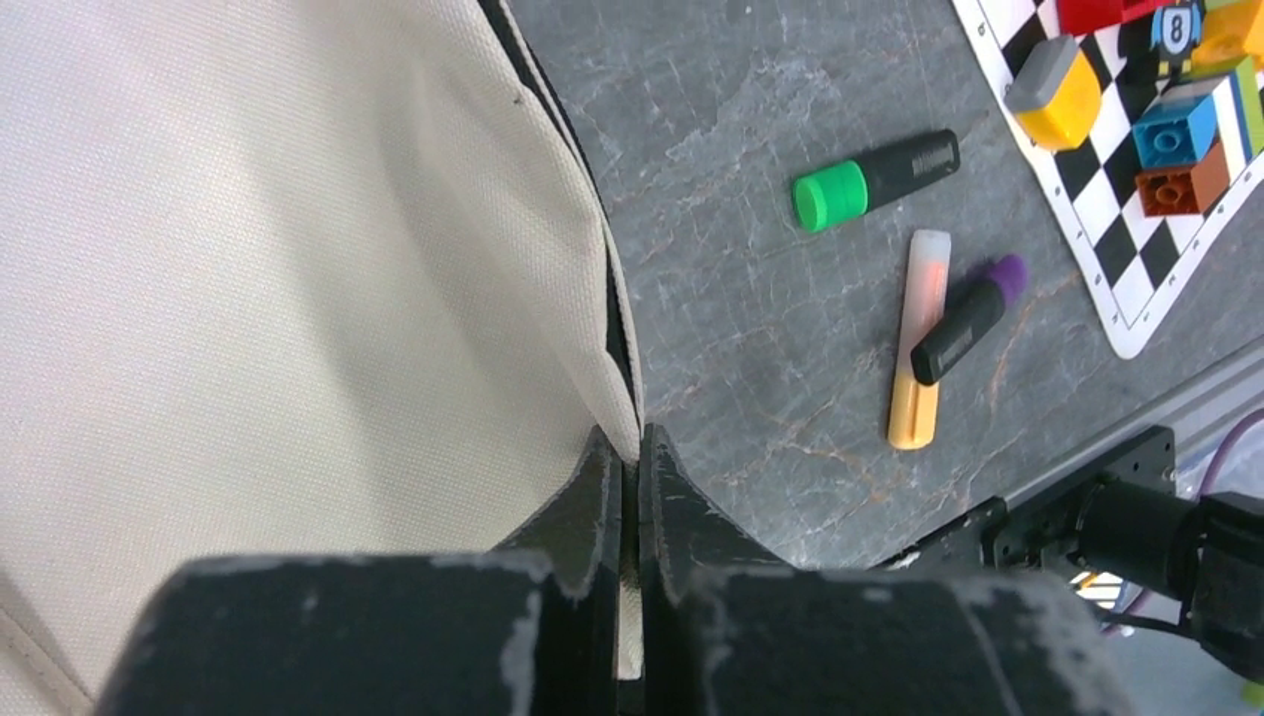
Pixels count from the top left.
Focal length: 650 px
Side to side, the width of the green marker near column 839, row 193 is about 1.1 inches.
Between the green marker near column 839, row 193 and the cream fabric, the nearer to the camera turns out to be the cream fabric.
